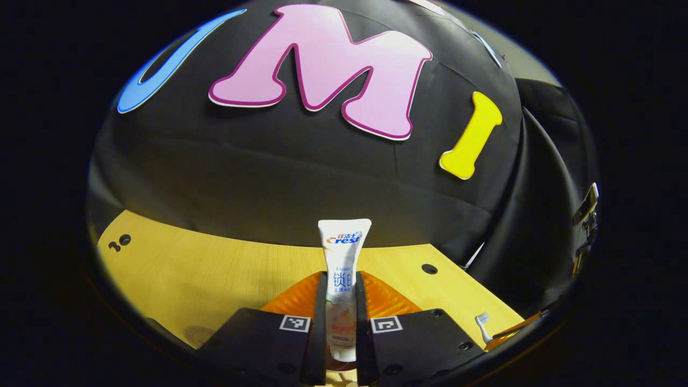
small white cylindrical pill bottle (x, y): Not visible
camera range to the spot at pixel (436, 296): 12.2 inches
